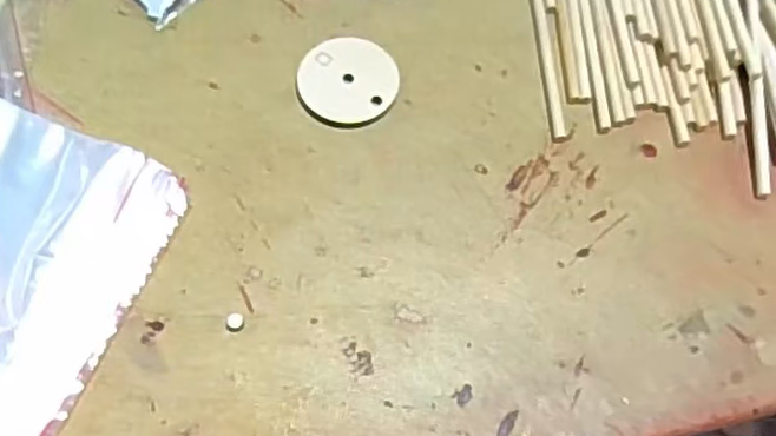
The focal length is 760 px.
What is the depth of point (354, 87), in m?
0.33
